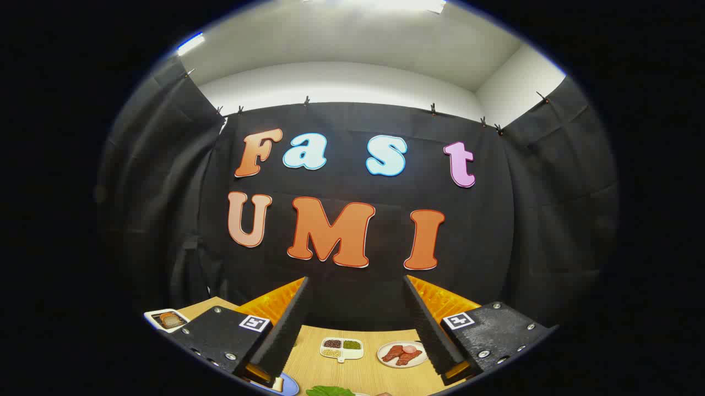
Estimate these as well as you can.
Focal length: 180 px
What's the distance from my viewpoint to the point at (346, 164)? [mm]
805

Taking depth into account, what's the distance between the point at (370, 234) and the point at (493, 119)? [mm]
2162

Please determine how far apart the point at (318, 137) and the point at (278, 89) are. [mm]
1221

